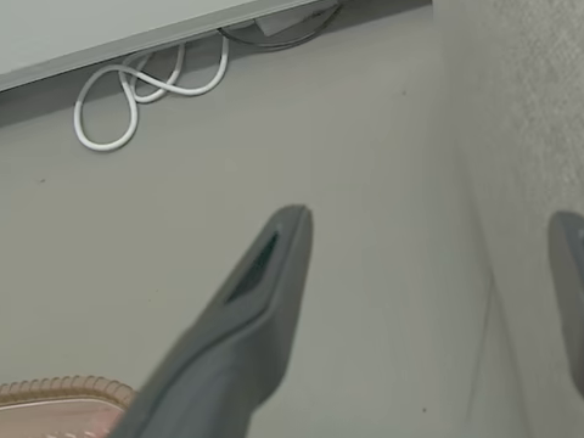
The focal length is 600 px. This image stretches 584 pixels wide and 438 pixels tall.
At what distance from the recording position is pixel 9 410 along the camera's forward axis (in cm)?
38.1

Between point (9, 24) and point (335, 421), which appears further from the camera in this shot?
point (9, 24)

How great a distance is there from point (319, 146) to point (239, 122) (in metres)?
0.11

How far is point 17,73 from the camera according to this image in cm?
76.4

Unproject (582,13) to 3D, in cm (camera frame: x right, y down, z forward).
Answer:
(8.0, -5.8, 15.0)

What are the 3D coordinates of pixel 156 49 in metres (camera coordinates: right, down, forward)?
(-0.173, -0.223, 0.823)

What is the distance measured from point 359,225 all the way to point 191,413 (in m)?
0.49

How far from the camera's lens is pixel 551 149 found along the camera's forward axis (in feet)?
0.51

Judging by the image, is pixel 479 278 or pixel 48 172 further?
pixel 48 172

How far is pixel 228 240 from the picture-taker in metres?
0.60

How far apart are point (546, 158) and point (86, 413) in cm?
30.7

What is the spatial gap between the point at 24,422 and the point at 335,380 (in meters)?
0.20

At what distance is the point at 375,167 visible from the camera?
58.9 centimetres

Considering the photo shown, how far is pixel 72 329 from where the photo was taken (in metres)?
0.60

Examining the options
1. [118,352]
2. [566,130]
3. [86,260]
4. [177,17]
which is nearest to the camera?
[566,130]

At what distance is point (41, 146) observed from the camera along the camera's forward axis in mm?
791

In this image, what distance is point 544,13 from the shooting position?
16.8 cm

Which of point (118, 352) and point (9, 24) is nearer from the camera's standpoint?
point (118, 352)

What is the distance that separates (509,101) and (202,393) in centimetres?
15.3

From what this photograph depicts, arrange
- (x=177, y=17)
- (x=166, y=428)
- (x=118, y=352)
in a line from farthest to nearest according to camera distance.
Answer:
(x=177, y=17)
(x=118, y=352)
(x=166, y=428)

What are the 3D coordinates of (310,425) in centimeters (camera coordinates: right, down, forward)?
(1.5, 15.5, 45.8)

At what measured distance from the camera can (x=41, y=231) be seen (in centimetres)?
69.4

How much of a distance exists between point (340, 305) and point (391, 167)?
0.15 m
